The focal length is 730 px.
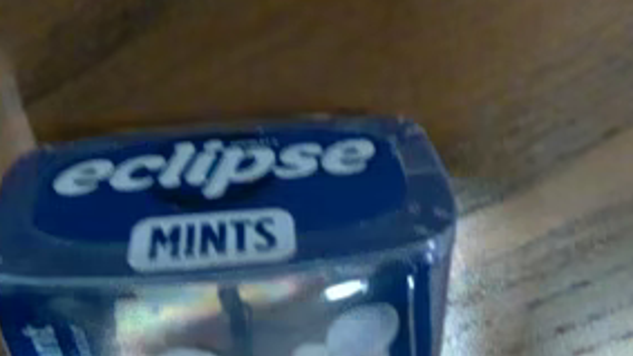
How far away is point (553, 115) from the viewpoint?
7.5cm

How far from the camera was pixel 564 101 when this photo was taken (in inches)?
2.94

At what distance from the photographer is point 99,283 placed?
5.7cm

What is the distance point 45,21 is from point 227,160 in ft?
0.070

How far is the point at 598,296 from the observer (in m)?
0.089

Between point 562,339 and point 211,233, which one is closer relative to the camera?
point 211,233

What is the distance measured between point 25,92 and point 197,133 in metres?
0.018

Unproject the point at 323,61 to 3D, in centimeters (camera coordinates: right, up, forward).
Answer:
(0.1, 1.1, 7.1)

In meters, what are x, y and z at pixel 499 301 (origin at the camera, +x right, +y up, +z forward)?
(0.022, -0.015, 0.088)

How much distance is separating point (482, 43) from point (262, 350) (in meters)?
0.035

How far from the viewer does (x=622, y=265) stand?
3.40 inches

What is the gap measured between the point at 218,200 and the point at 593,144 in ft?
0.133

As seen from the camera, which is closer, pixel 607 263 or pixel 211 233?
pixel 211 233

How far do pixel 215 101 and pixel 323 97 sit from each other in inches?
0.42

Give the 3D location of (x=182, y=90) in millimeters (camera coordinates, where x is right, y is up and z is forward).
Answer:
(-13, 9, 71)

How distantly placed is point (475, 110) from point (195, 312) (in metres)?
0.035

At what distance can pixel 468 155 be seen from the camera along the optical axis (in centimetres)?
7.7

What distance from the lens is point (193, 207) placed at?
0.062 m

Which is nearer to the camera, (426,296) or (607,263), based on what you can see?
(426,296)

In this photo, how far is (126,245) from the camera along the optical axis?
0.195ft

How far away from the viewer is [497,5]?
6.9cm
